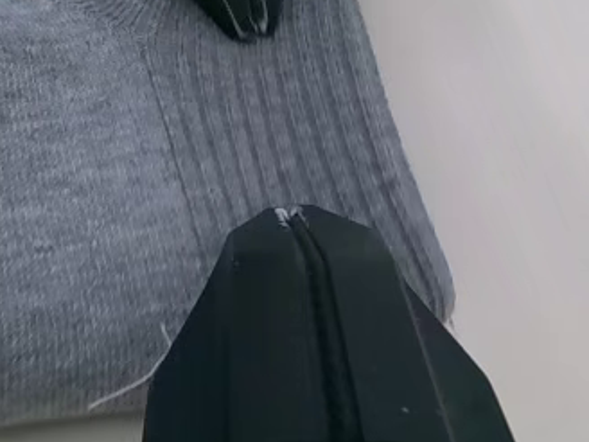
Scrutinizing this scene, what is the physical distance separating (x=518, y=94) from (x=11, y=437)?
103 mm

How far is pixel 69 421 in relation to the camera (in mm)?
87

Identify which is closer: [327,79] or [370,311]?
[370,311]

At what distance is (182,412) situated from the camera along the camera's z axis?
64mm

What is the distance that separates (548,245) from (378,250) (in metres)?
0.050

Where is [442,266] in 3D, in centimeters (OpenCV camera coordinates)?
(2.2, 0.7, 10.8)

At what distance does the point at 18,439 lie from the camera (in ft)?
0.279

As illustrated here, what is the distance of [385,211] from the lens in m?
0.107

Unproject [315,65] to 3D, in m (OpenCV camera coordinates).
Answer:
(0.003, -0.026, 0.116)

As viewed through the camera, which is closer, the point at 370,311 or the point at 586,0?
the point at 370,311

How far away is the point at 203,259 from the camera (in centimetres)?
9.8

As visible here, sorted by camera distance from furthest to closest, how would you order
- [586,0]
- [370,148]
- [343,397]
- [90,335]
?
[586,0]
[370,148]
[90,335]
[343,397]

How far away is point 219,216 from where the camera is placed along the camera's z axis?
10.2 cm

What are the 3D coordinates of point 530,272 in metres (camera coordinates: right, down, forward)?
(0.037, 0.008, 0.117)

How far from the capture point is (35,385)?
0.084m

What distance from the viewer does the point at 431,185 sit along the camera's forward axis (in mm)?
119

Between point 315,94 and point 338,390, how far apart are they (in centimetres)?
6.1

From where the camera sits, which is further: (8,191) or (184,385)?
(8,191)

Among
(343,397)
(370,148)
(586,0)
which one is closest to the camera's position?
(343,397)

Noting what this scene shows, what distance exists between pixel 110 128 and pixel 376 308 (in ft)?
0.168

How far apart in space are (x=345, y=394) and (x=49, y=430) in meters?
0.043

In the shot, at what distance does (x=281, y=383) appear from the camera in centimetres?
6.3
